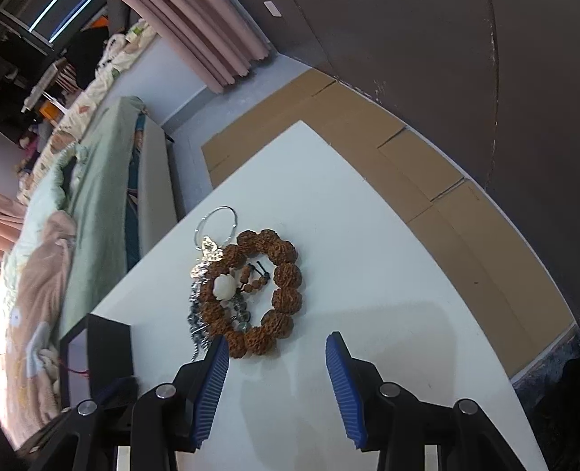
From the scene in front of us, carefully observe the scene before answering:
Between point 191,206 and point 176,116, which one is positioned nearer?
point 191,206

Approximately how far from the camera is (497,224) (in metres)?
0.52

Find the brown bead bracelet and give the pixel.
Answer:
(272, 293)

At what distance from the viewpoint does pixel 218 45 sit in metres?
1.19

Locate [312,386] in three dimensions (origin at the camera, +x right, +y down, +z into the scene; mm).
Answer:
(15, 96, 157)

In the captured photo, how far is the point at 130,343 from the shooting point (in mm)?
258

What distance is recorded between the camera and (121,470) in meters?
0.18

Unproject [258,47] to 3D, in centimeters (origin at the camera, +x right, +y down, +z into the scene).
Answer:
(-16.2, -109.6, 131.1)

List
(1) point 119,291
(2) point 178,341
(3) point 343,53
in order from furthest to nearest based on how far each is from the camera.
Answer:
(3) point 343,53 > (1) point 119,291 > (2) point 178,341

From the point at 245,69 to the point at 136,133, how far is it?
716 millimetres

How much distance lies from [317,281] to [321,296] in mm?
12

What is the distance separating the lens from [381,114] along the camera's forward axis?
0.84 m

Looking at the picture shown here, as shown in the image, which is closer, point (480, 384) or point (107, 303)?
point (480, 384)

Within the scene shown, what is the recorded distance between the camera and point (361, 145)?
2.680 ft

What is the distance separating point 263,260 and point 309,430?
13.3 cm

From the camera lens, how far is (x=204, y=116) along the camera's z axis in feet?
4.84

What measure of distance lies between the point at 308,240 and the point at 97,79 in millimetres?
1751

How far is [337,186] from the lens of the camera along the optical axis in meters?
0.21
